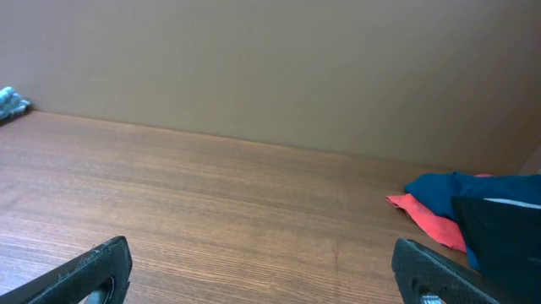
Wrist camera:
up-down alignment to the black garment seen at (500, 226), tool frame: down 6.3 inches
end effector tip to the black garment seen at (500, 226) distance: 15.5 inches
